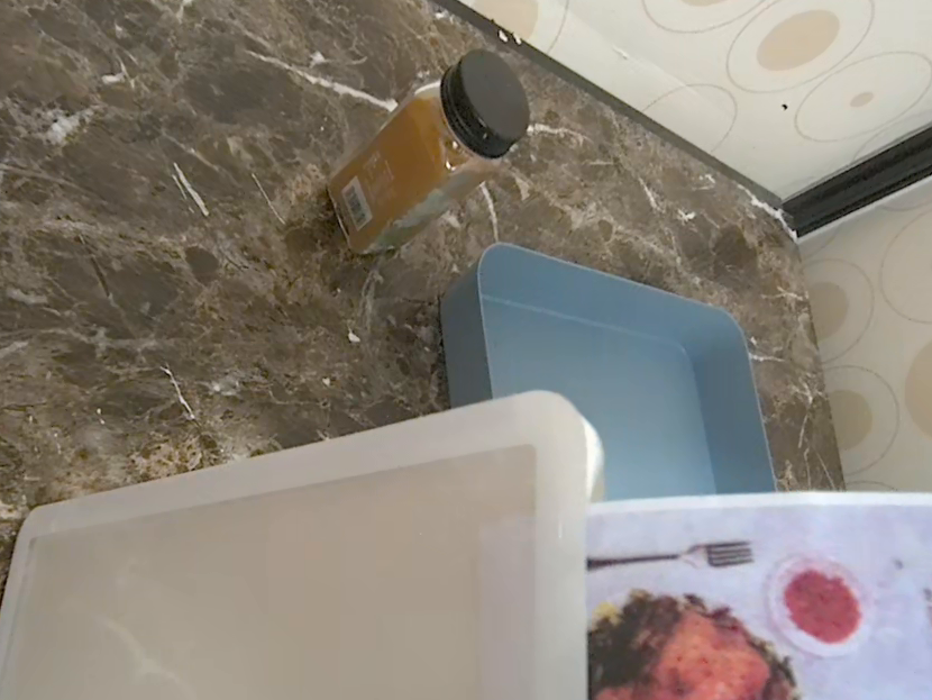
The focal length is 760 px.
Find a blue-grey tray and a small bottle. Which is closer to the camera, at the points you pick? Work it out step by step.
Blue-grey tray: pixel (634, 351), depth ~ 53.4 cm
Small bottle: pixel (455, 126), depth ~ 33.1 cm
Depths: 33.1 < 53.4
Answer: small bottle
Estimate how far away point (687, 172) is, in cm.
64.6
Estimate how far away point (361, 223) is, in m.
0.392
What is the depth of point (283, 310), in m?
0.372
